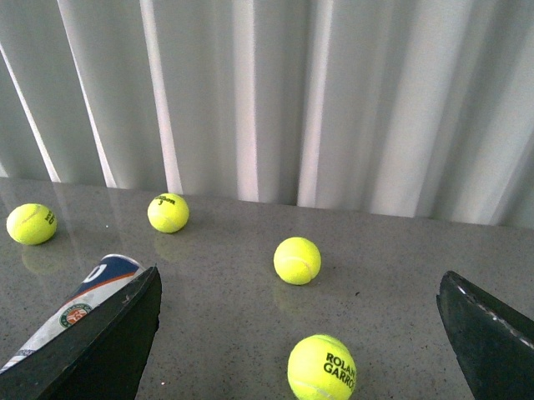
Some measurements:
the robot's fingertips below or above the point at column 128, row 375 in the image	above
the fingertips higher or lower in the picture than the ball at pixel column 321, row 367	higher
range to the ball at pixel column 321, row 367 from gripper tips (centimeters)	24.2
